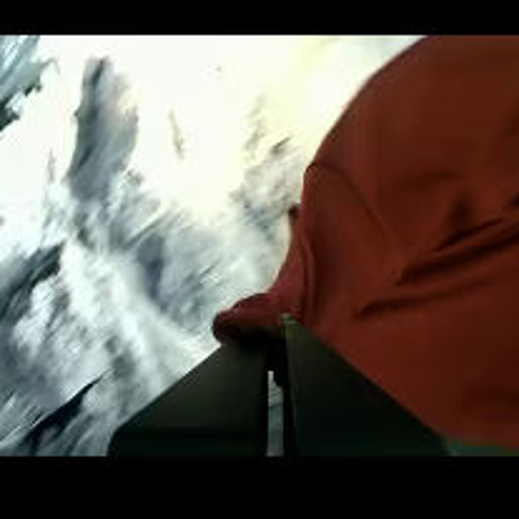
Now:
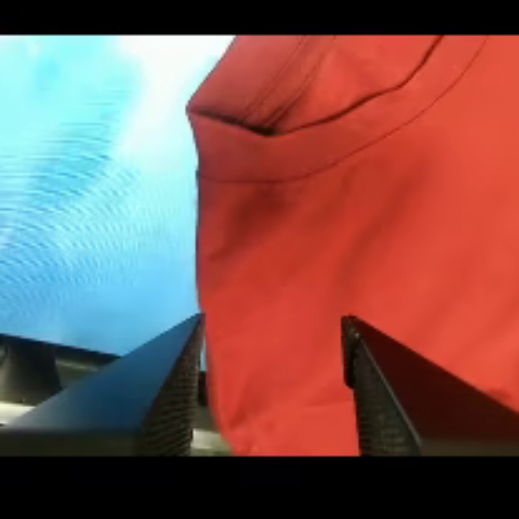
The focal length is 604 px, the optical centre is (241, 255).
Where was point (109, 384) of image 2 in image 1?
on the gripper
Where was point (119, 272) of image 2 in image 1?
out of view
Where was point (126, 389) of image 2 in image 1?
on the gripper
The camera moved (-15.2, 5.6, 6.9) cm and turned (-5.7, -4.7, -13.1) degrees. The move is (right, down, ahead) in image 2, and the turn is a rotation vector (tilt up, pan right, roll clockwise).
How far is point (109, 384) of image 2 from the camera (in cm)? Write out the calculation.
In image 1: it moves with the camera, so can't triangulate
Estimated depth: about 8.3 cm
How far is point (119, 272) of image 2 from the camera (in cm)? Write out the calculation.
In image 1: out of view, so can't triangulate
Estimated depth: about 25.4 cm
